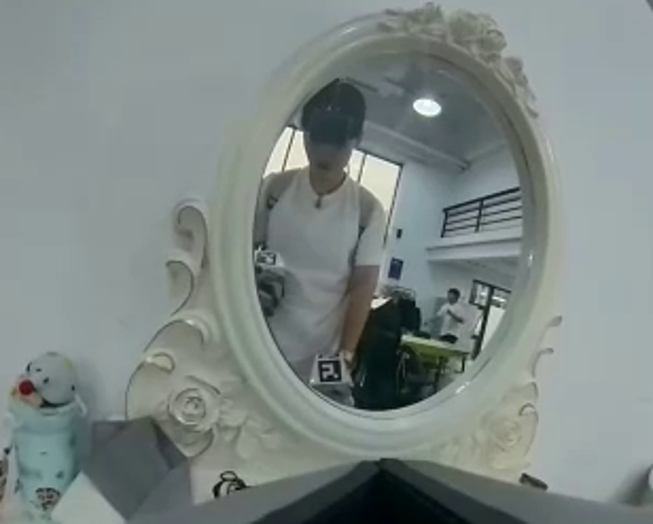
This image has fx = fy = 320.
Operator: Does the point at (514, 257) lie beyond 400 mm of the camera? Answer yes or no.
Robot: yes
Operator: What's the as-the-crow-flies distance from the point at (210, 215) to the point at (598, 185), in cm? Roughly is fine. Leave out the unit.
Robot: 72
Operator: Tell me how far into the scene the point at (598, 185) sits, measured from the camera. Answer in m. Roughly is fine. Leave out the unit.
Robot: 0.53
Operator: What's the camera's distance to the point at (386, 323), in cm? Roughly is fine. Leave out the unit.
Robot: 47
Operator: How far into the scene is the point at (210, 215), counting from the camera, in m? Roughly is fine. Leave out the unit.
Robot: 0.36
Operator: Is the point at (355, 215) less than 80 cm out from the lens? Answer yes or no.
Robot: yes
